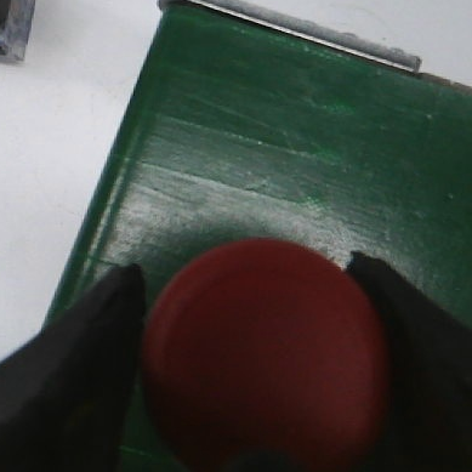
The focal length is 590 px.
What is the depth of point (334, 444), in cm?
8.9
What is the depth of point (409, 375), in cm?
9.2
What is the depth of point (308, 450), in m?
0.089
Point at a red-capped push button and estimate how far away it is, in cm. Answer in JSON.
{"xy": [265, 350], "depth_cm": 9.1}
